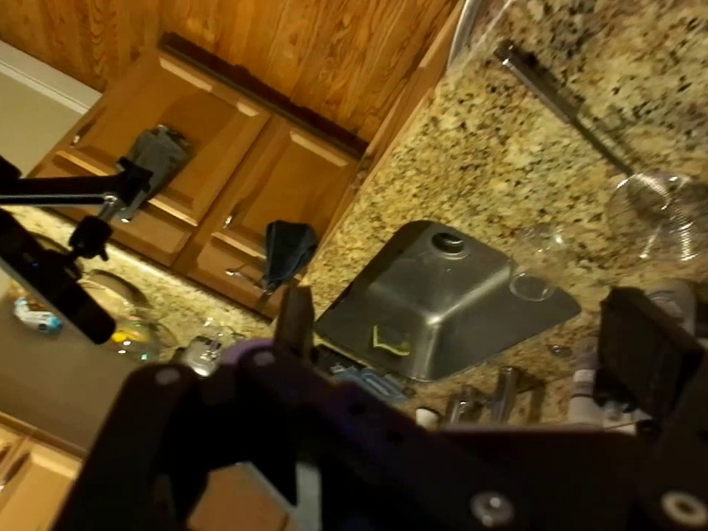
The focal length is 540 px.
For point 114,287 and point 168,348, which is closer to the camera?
point 114,287

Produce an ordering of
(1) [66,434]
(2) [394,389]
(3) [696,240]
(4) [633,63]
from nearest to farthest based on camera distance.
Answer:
(4) [633,63] → (3) [696,240] → (2) [394,389] → (1) [66,434]

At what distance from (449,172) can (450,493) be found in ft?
2.679

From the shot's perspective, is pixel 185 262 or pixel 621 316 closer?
pixel 621 316

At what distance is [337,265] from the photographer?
1.204 metres

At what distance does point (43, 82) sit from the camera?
248.1 cm

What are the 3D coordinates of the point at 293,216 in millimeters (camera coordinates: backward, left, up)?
(-1927, 216, 175)

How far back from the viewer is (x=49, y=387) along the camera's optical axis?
1.925 m

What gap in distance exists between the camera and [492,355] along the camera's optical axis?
1.298 meters

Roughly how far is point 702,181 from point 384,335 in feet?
3.414

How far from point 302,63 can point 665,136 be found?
1.577m

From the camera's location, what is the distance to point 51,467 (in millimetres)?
1538

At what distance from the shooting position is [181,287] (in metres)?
1.671

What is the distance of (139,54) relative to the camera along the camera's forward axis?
2.267 m

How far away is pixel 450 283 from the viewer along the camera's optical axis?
1541 millimetres

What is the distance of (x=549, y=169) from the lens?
781 mm

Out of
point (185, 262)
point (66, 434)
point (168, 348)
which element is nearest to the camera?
point (185, 262)

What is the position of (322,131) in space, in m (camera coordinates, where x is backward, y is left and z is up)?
(-2.166, 0.125, 0.536)

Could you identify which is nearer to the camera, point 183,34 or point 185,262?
point 185,262

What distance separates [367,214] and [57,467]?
121.4 cm

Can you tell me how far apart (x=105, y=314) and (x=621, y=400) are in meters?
0.729

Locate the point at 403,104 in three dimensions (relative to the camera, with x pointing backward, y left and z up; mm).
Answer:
(-1470, -136, 439)

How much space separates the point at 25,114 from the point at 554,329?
7.831 ft
